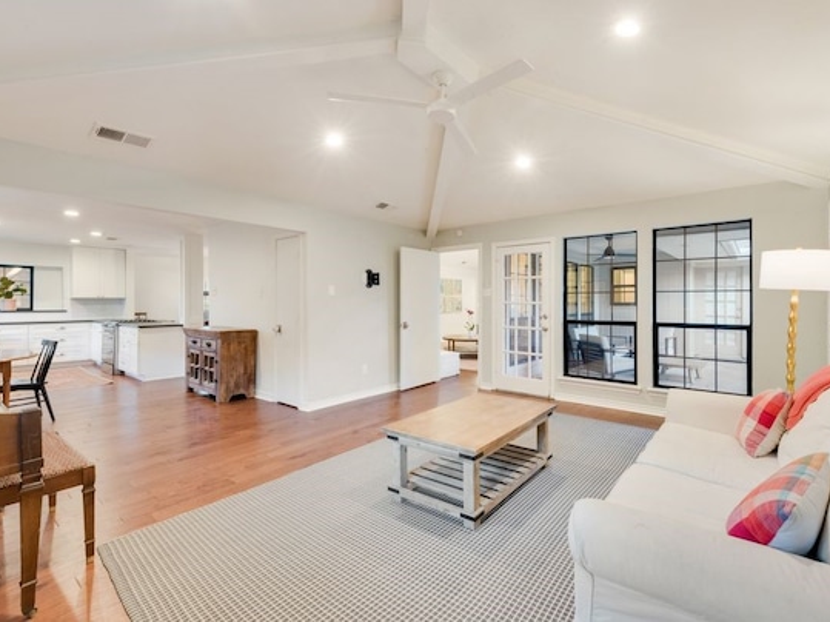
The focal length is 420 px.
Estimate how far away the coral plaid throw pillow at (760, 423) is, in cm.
220.9
